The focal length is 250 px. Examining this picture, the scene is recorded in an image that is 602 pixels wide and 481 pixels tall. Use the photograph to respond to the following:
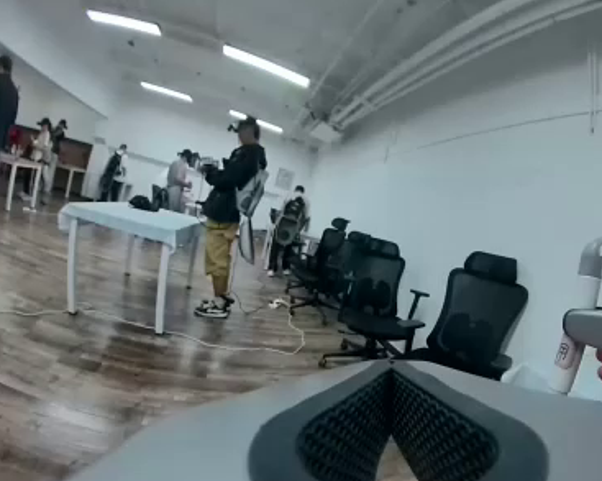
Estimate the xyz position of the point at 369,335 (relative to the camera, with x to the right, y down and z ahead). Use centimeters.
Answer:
(42.9, 63.9, 154.2)

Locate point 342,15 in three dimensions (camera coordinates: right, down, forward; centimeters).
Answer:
(29.3, -283.2, 250.3)

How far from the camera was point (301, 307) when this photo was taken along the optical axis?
297.7cm

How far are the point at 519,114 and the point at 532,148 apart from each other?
14.49 inches

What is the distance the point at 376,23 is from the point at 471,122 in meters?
1.95

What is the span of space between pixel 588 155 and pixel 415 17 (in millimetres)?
2367

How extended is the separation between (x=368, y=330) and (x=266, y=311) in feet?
4.59

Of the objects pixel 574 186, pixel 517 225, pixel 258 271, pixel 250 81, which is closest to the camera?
pixel 574 186

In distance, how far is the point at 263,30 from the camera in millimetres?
3191

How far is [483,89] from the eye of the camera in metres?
1.65

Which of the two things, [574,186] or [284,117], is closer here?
[574,186]

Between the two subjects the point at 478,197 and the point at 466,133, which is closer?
the point at 478,197

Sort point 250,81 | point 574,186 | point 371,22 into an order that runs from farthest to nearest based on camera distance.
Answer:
point 250,81 > point 371,22 > point 574,186

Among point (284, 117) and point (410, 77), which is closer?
point (410, 77)

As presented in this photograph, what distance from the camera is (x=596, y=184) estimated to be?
2.240ft

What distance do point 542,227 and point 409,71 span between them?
7.185 feet

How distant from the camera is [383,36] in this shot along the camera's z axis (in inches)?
102.94

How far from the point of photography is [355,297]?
2080mm

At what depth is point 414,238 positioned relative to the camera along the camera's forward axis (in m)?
2.20

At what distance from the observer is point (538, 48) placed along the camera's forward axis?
1.08 m

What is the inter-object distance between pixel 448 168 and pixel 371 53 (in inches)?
90.38

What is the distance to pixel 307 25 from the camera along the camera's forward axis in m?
2.86

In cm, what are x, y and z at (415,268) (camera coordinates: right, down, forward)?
(103.2, 26.3, 208.3)
